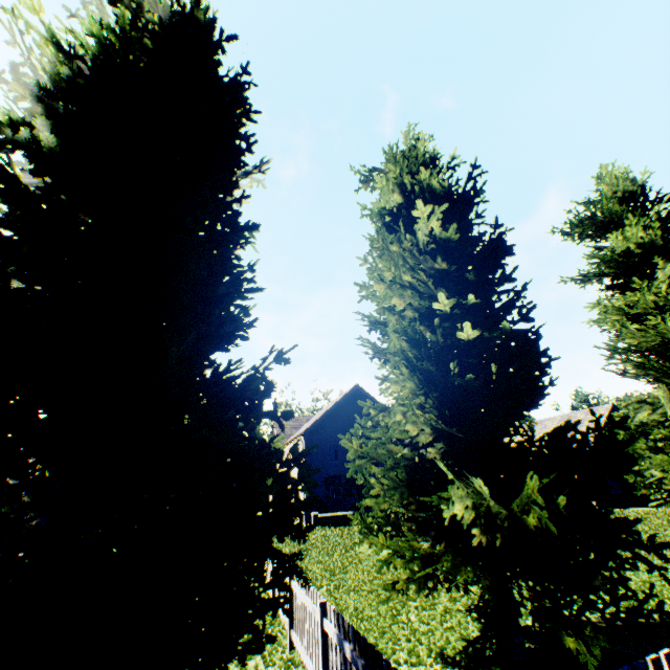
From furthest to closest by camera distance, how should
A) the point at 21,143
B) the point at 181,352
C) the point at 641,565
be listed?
the point at 641,565 > the point at 21,143 > the point at 181,352

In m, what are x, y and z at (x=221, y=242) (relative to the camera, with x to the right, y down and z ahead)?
(-1.50, -1.22, 4.41)

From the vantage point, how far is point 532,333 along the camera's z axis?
20.7 feet

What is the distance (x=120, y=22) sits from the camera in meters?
3.98

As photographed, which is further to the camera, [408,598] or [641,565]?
[641,565]

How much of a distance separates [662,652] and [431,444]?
3928 millimetres

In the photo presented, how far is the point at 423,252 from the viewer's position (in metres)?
7.99

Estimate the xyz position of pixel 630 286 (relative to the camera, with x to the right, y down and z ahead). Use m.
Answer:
(10.77, -1.77, 12.20)

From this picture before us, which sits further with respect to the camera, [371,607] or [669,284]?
[669,284]

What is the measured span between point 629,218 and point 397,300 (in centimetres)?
1043

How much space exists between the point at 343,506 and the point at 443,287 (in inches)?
980

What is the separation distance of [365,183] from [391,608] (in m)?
11.3

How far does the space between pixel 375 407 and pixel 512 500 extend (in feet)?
10.6

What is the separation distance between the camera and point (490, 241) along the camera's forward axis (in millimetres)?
7539

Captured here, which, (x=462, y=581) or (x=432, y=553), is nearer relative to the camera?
(x=462, y=581)

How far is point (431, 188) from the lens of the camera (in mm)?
8086

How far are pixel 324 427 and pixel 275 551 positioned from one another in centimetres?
2742

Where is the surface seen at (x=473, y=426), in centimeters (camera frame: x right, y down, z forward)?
(254, 168, 613)

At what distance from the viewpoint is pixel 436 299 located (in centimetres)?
701

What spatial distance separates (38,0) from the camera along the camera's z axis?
4461mm

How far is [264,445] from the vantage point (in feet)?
12.9

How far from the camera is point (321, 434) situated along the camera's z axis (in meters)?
29.2

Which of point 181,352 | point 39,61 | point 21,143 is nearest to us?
point 181,352
